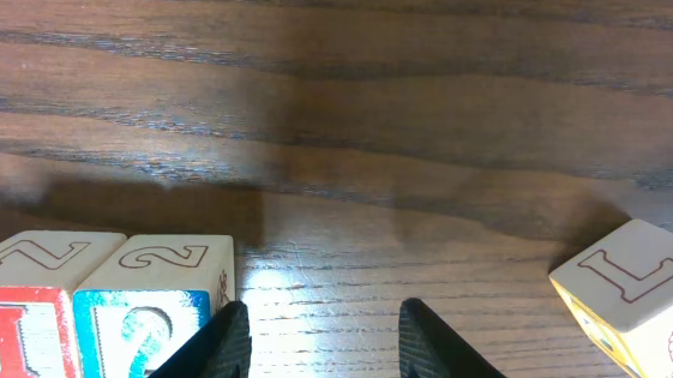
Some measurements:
delta to the pale block at (x=152, y=294) (gripper frame) (centimeters; count left and up and forward as positive):
(3.6, 1.5, -0.5)
left or right the red-lettered block at (x=8, y=361):
left
